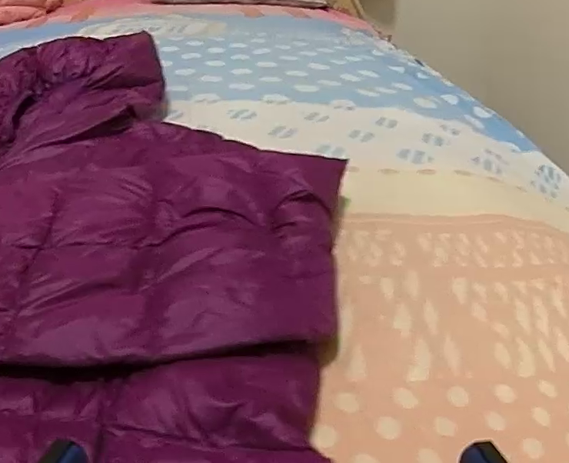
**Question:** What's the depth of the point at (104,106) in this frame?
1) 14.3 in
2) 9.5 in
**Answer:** 1)

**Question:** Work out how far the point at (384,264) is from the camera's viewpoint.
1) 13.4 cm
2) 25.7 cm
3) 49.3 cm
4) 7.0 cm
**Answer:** 2)

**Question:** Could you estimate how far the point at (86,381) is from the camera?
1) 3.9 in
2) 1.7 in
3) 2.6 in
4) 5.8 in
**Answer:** 4)

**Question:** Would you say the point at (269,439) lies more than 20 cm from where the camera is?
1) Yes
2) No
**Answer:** 2)

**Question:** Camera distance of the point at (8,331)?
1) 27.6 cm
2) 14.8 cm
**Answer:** 2)

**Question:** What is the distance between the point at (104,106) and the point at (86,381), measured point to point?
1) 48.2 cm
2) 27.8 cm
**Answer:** 2)

